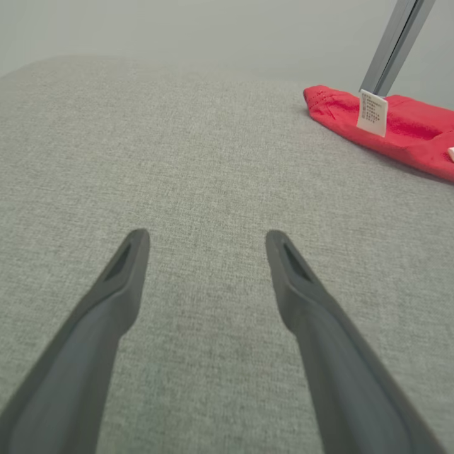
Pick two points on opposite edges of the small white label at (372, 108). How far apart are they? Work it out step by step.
Actual size: about 2.8 cm
Opposite edges: (371, 132), (374, 94)
Size in the image = sqrt((374 - 371)^2 + (132 - 94)^2) = 38 px
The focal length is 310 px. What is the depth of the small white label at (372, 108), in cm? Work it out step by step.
Distance = focal length * actual size / size in the image = 310 * 2.8 / 38 = 22.8 cm
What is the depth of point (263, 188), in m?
0.195
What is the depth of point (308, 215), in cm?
18.1
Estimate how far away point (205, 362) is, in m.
0.121
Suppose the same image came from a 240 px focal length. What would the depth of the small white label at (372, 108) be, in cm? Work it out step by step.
Distance = focal length * actual size / size in the image = 240 * 2.8 / 38 = 17.7 cm
